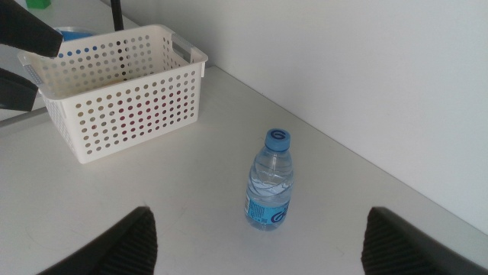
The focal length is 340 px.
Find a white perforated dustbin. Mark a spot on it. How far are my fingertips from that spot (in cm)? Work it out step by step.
Where the fingertips would meet: at (260, 232), depth ≈ 11.9 cm
White perforated dustbin: at (122, 96), depth ≈ 54.5 cm
Ahead = object depth - fingertip depth = 54.5 - 11.9 = 42.6 cm
Right of the fingertips ≈ -19.1 cm
Down from the fingertips ≈ -10.0 cm
Straight-line distance = sqrt(ahead^2 + right^2 + down^2) = sqrt(42.6^2 + (-19.1)^2 + (-10.0)^2) = 47.7 cm
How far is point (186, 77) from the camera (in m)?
0.617
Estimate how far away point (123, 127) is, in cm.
58.5
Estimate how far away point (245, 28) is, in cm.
75.7
